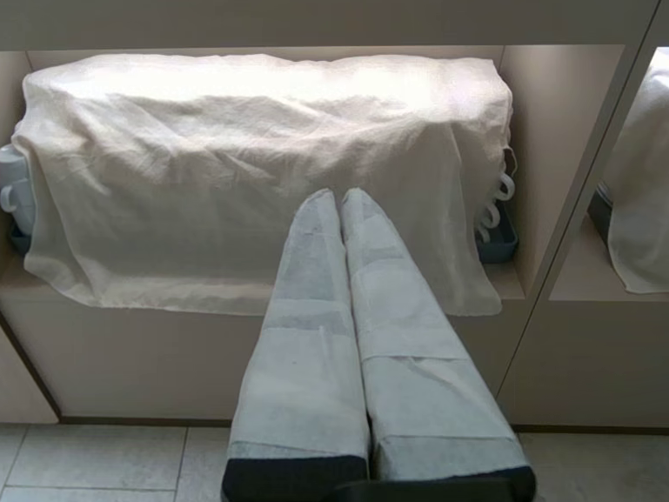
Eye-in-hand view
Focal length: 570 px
I'd like the distance from the camera to the white cloth located at (254, 172). Close to 80.9 centimetres.
Could you estimate how far the point at (200, 143) is from the camera? I'd estimate 81.2 centimetres.
the point at (451, 169) or the point at (590, 423) nearer to camera The point at (451, 169), by the look of it.
Which one is deeper in the image, the point at (139, 77) or the point at (214, 391)? That's the point at (214, 391).
I need to know: is the point at (64, 195) over 100 centimetres from the camera? nope
Estimate the distance between the camera and the point at (528, 56). The camera is 82.8 centimetres from the point at (528, 56).
How much is the distance from the point at (528, 56) to the white cloth located at (254, 172)? ~42.5 centimetres
